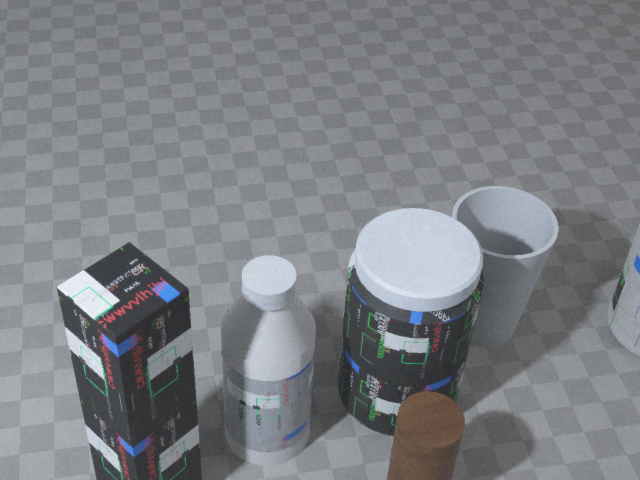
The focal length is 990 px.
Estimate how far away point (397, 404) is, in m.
0.62
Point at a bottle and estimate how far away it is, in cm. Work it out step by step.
Location: (267, 365)
Opposite edges: (222, 360), (313, 360)
Size in the image = 313 − 222 = 91 px
Physical size ≈ 5.3 cm
Distance from the camera = focal length × physical size / size in the image = 990 × 5.3 / 91 = 57.7 cm
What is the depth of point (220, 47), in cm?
96.0
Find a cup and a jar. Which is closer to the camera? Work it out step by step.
Cup: pixel (506, 234), depth ≈ 69.5 cm
Jar: pixel (407, 312), depth ≈ 56.2 cm
Comparison: 56.2 < 69.5
Answer: jar
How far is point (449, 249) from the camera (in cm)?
57.7
